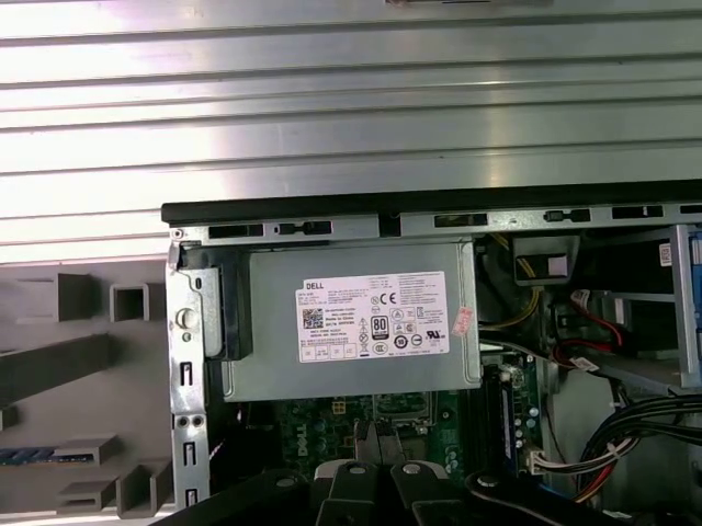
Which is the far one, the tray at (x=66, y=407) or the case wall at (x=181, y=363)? The tray.
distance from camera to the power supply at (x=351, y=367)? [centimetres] 22.3 centimetres.
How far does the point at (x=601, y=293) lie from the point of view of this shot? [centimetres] 29.9 centimetres.
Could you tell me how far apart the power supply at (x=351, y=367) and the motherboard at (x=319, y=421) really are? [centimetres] 15.7 centimetres.
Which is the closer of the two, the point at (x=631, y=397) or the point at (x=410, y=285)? The point at (x=410, y=285).
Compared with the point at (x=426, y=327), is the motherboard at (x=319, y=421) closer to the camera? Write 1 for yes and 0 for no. 0
